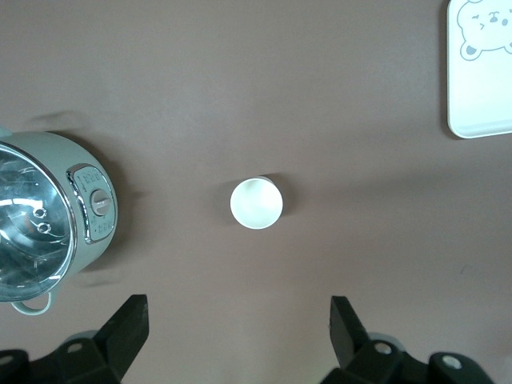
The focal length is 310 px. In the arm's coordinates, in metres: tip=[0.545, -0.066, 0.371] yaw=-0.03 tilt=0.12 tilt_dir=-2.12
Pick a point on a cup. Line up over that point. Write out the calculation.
Cup: at (257, 199)
Where the gripper would land: (265, 193)
Offset right in the image ~ -0.013 m
Offset up in the image ~ -0.009 m
Image right, in the arm's axes = (cos(yaw), sin(yaw)) = (cos(-0.03), sin(-0.03)) = (1.000, -0.030)
Image up, in the arm's axes = (-sin(yaw), cos(yaw)) = (0.030, 1.000)
Move = offset right * image right + offset up * image up = -0.013 * (1.000, -0.030) + (-0.009) * (0.030, 1.000) = (-0.013, -0.009) m
Goal = tip + move = (0.545, -0.066) + (-0.013, -0.009) = (0.532, -0.075) m
Length of the move = sqrt((-0.013)**2 + (-0.009)**2) = 0.016 m
Already lined up (within 0.02 m)? 0.016 < 0.02, so yes
